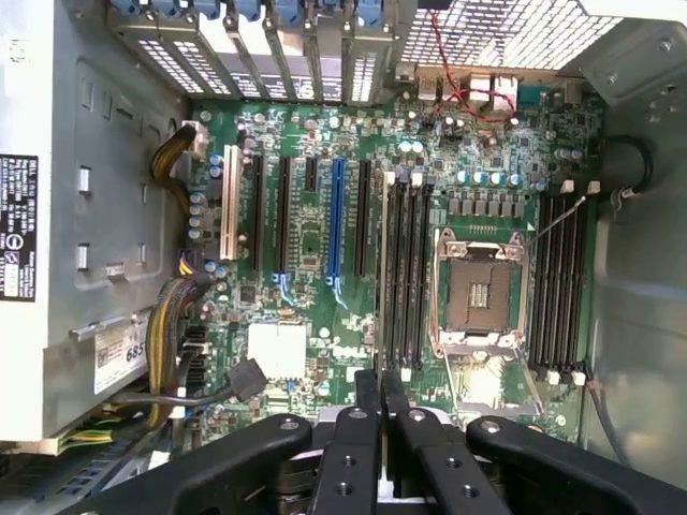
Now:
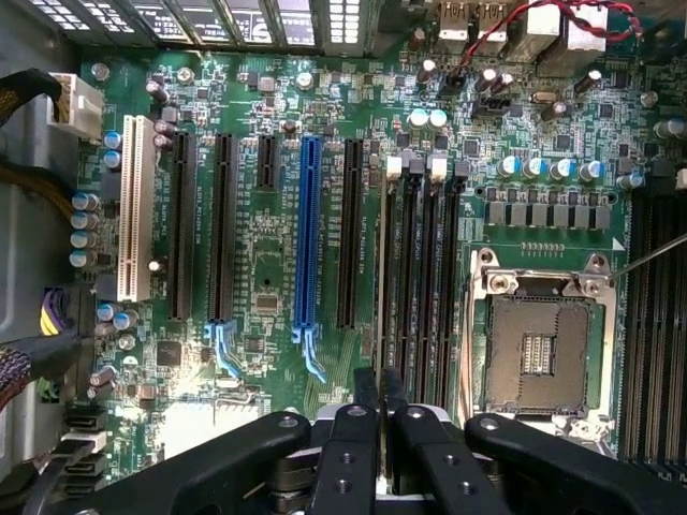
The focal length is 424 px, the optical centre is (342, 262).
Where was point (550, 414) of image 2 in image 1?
[486, 333]
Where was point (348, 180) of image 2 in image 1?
[361, 185]
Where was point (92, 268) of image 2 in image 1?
[200, 240]
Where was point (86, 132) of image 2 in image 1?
[199, 155]
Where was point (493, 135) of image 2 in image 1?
[452, 157]
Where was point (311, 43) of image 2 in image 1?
[338, 98]
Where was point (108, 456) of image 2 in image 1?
[209, 358]
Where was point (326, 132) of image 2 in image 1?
[347, 155]
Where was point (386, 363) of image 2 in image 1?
[385, 300]
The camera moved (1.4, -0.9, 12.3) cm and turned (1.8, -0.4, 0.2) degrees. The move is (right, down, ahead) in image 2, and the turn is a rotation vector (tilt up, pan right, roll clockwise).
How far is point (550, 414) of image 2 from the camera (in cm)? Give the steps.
Match in image 1: (486, 333)
Lens distortion: small
Corrected for the turn = (486, 333) rotated by (-1.8, 0.4, -0.2) degrees = (490, 346)
Disparity in y = 346 - 414 = -68 px
Pixels from centre = 346 - 262 = 84 px
Depth = (focal length · move down - pixels from centre · move ahead) / disparity = (424 · (-0.9) - 84 · 12.3) / (-68) = (-381.6 - 1033.2) / (-68) = -1414.8 / (-68) = 20.8 cm
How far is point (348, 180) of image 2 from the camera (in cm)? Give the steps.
Match in image 1: (361, 185)
Lens distortion: small
Corrected for the turn = (361, 185) rotated by (-1.8, 0.4, -0.2) degrees = (364, 199)
Disparity in y = 199 - 180 = 19 px
Pixels from centre = 199 - 262 = -63 px
Depth = (focal length · move down - pixels from centre · move ahead) / disparity = (424 · (-0.9) - (-63) · 12.3) / 19 = (-381.6 - (-774.9)) / 19 = 393.3 / 19 = 20.7 cm
